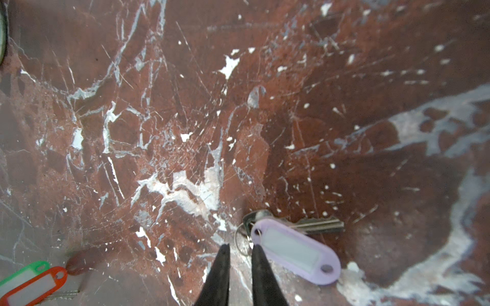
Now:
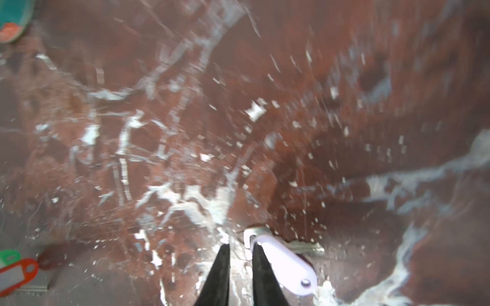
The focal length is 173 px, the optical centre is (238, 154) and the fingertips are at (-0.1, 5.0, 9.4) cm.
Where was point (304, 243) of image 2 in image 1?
[315, 220]
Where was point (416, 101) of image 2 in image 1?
out of view
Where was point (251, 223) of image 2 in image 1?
[248, 203]
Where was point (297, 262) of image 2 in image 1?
[310, 246]
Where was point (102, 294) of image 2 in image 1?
[121, 294]
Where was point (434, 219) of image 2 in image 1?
out of view
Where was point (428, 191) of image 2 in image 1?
out of view
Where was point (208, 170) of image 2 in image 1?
[190, 151]
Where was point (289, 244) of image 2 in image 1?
[296, 225]
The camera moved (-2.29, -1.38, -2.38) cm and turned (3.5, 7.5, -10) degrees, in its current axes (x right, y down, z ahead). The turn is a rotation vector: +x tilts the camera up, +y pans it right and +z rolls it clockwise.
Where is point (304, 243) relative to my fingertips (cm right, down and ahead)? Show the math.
Same point in image 1: (315, 220)
Lens distortion: small
Corrected for the turn = (315, 220) rotated by (-3.5, -7.5, 10) degrees = (278, 240)
Parallax in x = 278 - 304 = -26 px
Pixels from centre = 278 - 238 = 40 px
Depth = (focal length * move right - pixels from centre * move ahead) / parallax = (173 * (-2.29) - 40 * (-2.38)) / (-26) = (-396.17 - (-95.2)) / (-26) = -300.97 / (-26) = 11.6 cm
Right of the camera: about 4.4 cm
Down from the camera: about 5.7 cm
Offset = (right, down, depth) - fingertips = (4.4, 5.7, 11.6) - (-0.1, 5.0, 9.4) = (4.5, 0.7, 2.2) cm
If I closed now, would that point be between the fingertips? no
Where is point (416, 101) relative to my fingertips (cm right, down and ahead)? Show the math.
Same point in image 1: out of view, so can't triangulate
Depth: about 10.2 cm
Right of the camera: about 10.5 cm
Down from the camera: about -2.9 cm
Offset = (right, down, depth) - fingertips = (10.5, -2.9, 10.2) - (-0.1, 5.0, 9.4) = (10.6, -7.9, 0.8) cm
If I closed now, would that point be between the fingertips? no
